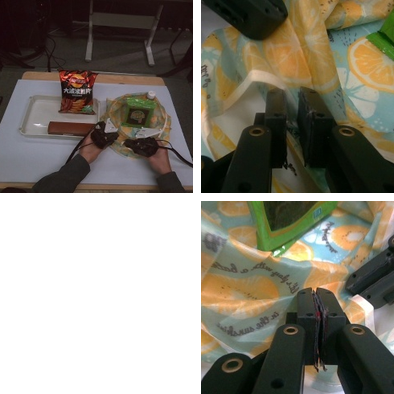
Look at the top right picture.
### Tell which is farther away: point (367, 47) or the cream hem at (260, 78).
point (367, 47)

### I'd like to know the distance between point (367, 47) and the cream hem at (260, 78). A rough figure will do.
about 9 cm

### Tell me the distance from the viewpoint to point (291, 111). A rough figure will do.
about 9 cm

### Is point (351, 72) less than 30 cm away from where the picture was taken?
yes

